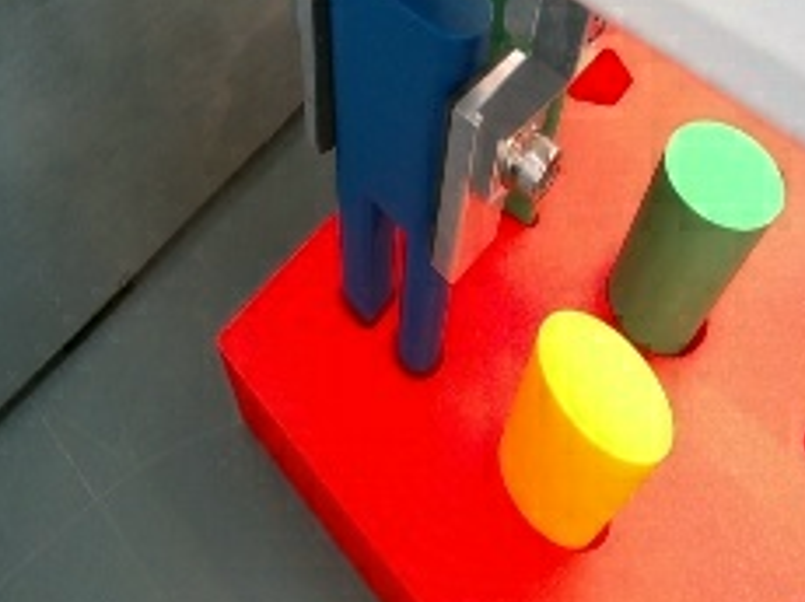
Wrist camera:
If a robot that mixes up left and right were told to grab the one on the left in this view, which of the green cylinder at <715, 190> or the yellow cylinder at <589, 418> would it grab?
the green cylinder
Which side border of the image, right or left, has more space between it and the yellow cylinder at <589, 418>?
left
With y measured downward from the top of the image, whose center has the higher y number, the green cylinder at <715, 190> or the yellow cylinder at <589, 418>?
the yellow cylinder
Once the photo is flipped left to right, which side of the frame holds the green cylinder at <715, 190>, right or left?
left
